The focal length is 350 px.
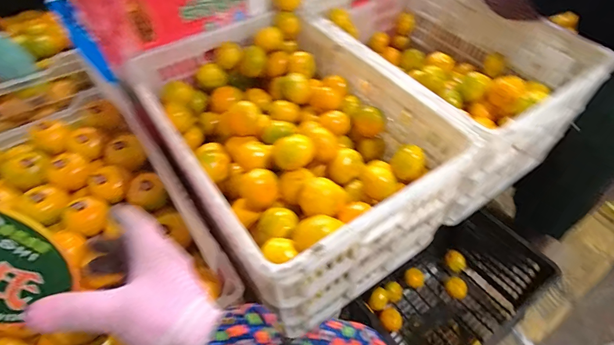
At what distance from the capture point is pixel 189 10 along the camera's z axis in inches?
28.49

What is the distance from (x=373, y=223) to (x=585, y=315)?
145.9 cm

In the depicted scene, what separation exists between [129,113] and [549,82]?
0.95 metres

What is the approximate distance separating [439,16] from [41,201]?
1065 millimetres

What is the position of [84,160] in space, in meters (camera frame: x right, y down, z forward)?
(-0.384, -0.022, 0.623)

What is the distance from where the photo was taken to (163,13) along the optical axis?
693 mm

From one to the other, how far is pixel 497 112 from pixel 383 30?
18.63 inches

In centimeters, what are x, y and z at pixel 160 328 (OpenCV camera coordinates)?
(-9.8, 10.6, 24.1)

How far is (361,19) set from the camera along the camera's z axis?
1025 millimetres

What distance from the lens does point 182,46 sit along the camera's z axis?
2.523ft

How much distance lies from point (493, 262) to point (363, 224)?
94.7cm

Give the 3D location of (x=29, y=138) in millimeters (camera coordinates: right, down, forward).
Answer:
(-474, -59, 621)

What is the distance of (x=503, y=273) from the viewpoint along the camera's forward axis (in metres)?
1.14

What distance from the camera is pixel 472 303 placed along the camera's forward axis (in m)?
1.12

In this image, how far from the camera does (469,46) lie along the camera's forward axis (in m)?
1.02

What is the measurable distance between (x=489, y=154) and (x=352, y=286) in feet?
1.16

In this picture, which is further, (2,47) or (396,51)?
(396,51)

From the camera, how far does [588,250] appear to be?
53.39 inches

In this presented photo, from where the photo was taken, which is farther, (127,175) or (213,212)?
(127,175)

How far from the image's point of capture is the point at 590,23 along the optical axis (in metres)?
0.74

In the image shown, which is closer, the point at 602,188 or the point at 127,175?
the point at 127,175

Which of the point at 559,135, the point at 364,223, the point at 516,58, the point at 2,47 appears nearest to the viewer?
the point at 364,223

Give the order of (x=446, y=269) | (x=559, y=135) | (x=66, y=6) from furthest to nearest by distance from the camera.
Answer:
(x=446, y=269) → (x=559, y=135) → (x=66, y=6)
